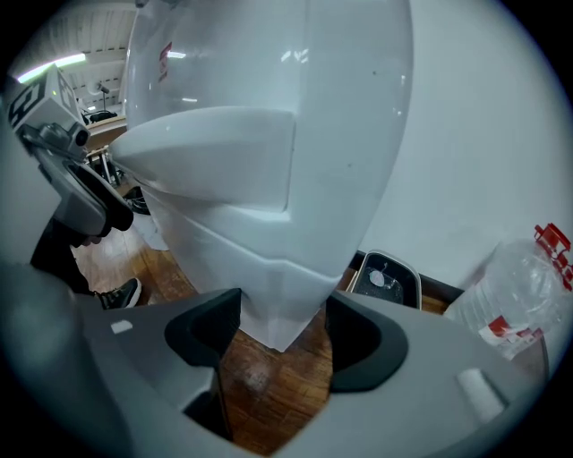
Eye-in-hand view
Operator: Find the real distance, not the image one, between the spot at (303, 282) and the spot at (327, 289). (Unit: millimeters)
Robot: Approx. 13 millimeters
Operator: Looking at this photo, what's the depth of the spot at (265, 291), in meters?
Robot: Approx. 0.080 meters
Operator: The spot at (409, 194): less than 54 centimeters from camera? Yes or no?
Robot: Yes
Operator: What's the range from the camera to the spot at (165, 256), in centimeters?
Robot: Approx. 48.0 centimeters
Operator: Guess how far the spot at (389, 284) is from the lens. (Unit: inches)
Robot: Approx. 12.0 inches
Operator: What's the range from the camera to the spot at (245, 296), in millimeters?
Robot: Approx. 95 millimeters
